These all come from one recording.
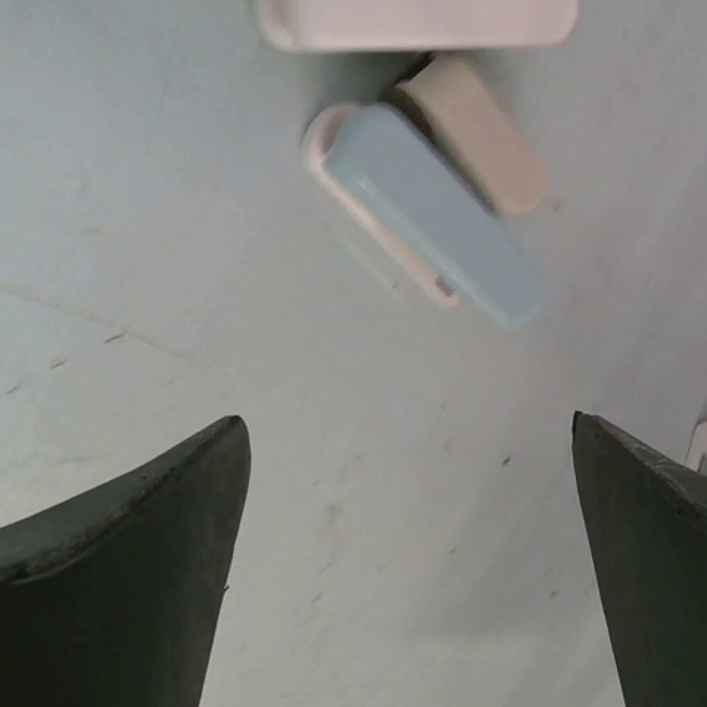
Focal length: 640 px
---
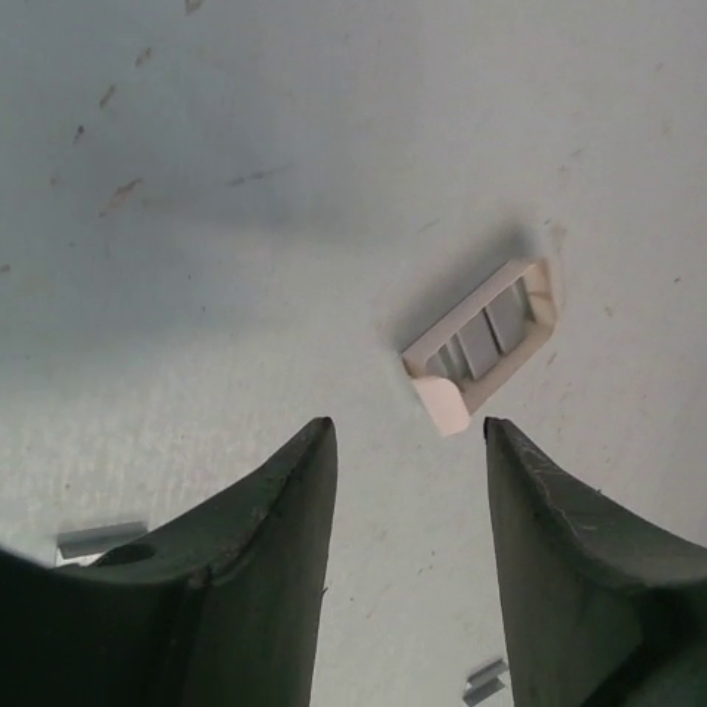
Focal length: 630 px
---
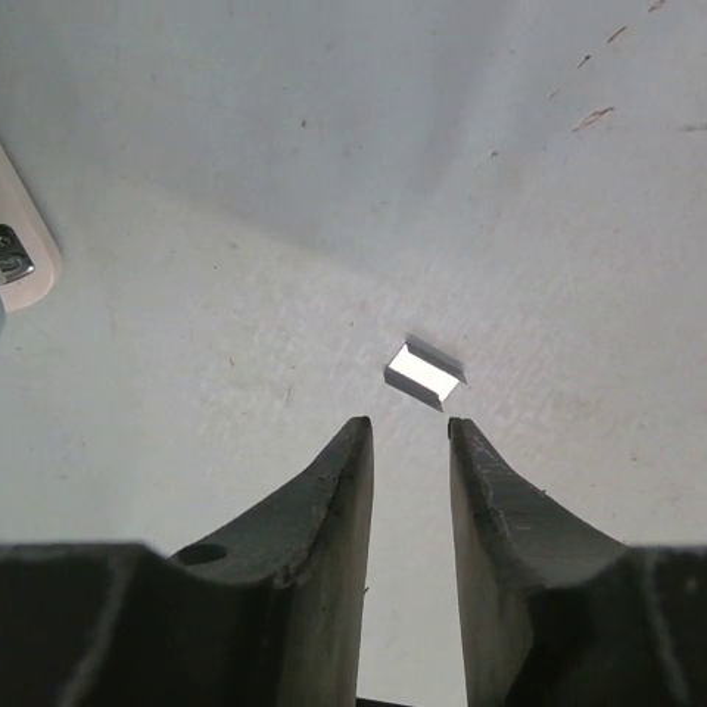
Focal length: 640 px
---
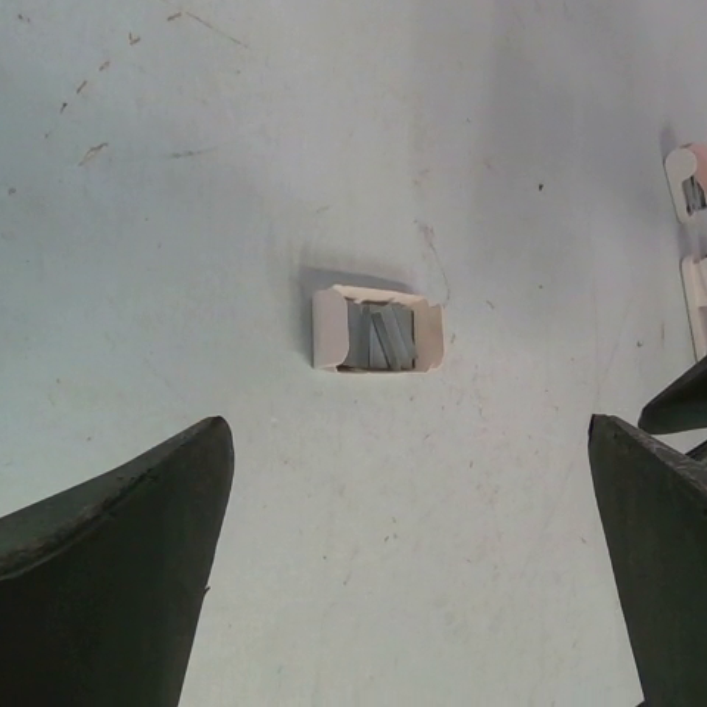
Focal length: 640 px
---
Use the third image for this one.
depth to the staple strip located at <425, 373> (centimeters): 19.7
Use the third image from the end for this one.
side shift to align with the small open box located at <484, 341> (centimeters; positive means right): 2.6
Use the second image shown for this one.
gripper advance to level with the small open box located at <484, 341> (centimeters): 6.4
